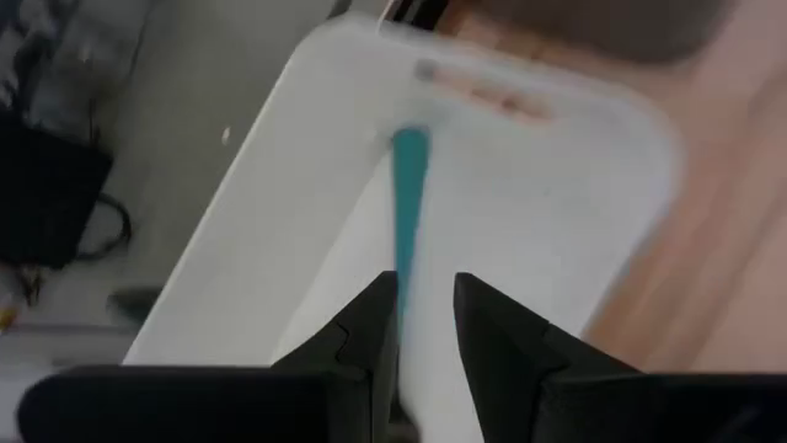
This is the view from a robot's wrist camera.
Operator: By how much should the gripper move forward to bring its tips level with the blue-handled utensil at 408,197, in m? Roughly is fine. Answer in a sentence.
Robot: The approach-axis offset between the TCP and the blue-handled utensil at 408,197 is 0.10 m.
